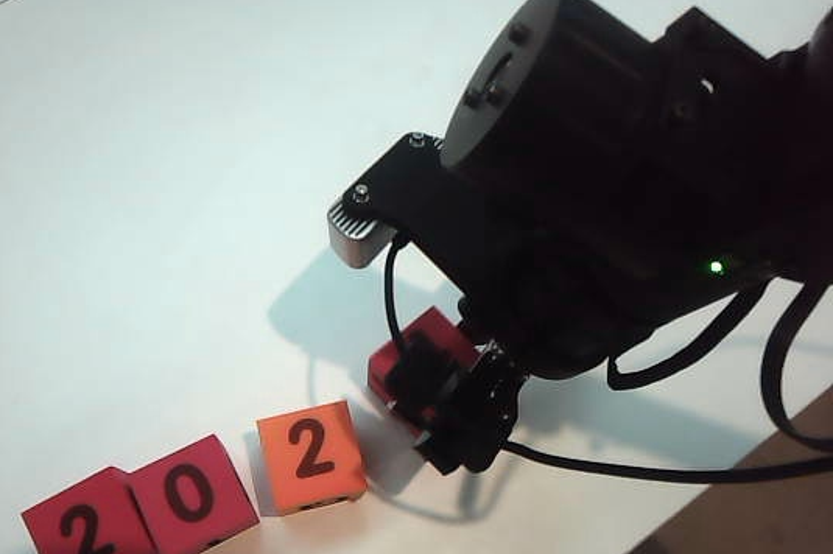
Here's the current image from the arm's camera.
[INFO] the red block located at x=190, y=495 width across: 5.2 cm
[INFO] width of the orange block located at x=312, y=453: 5.1 cm
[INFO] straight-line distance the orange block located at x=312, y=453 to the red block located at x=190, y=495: 6.8 cm
